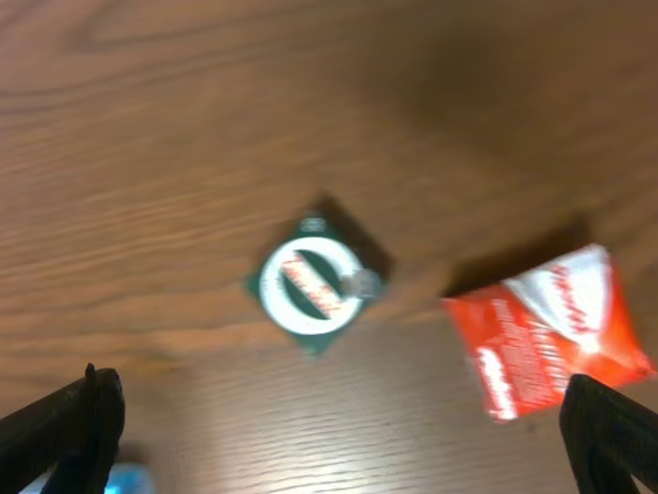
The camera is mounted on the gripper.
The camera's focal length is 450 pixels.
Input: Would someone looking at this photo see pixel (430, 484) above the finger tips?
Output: no
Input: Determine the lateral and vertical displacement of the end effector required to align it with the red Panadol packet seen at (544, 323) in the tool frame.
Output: right 4.1 inches / down 2.4 inches
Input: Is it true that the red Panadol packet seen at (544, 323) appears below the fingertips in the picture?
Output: no
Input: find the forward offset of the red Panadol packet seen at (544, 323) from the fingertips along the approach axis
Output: 4.7 inches
